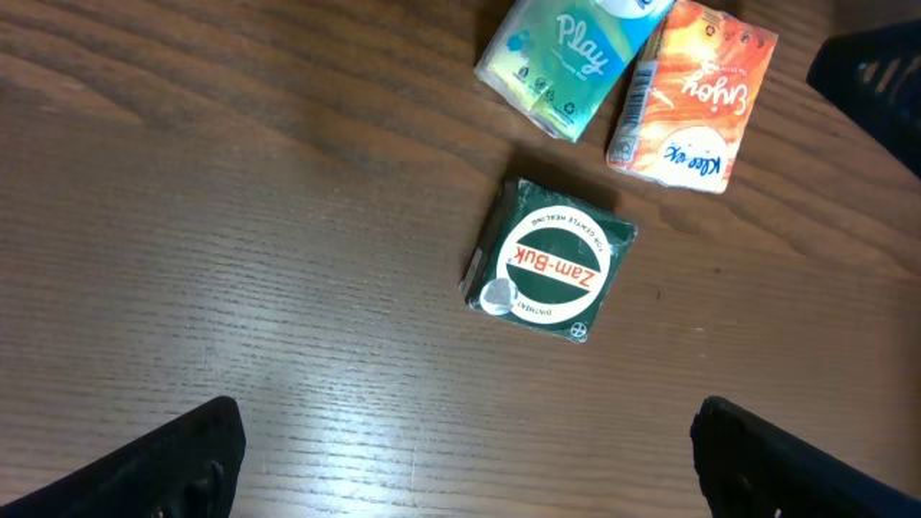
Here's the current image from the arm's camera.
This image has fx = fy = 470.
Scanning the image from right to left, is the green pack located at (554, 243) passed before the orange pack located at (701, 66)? No
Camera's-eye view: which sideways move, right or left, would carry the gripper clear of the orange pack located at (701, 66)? Left
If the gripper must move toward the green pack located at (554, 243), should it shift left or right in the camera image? Right
